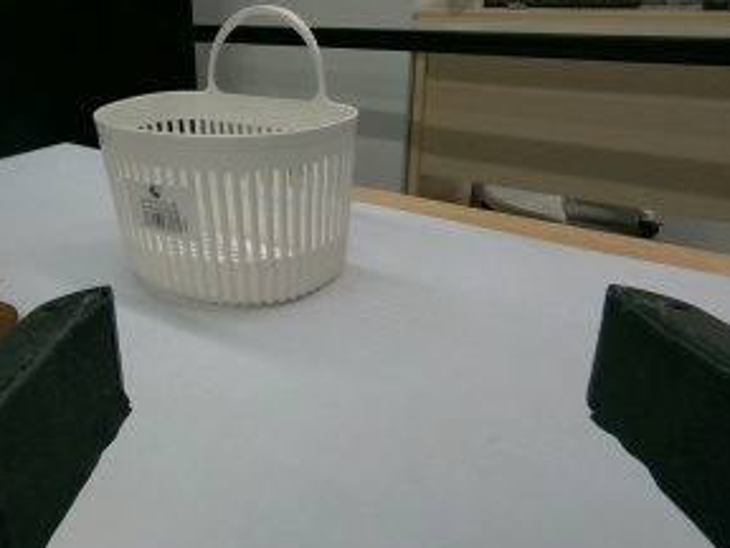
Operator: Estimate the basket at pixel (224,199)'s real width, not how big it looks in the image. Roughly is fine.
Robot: 14 cm
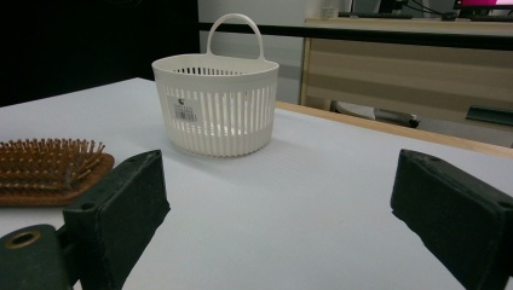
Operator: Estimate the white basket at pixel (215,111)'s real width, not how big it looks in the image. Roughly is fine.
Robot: 14 cm
